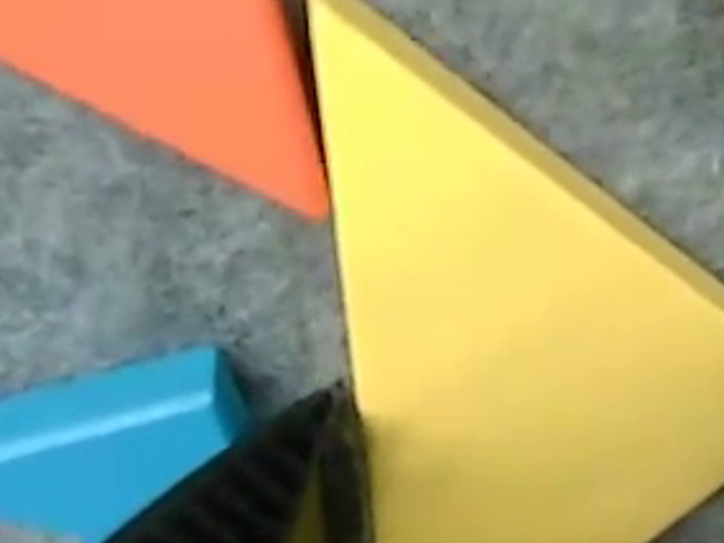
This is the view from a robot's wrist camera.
Query: Now determine: the surface at (658, 541) or the surface at (447, 202), which is farther from the camera?
Result: The surface at (658, 541).
Query: If you measured straight from the surface at (447, 202) to the surface at (722, 363) with a ruler, what would you get, in m?
Result: 0.035 m.
Query: Can you tell how far the surface at (373, 488) is from the camera, in m?
Result: 0.120 m.
Query: Could you estimate how far the surface at (511, 169) is from the camera, in m?
Result: 0.098 m.
Query: Need depth of the surface at (44, 6) from the camera. Answer in m.
Result: 0.085 m.
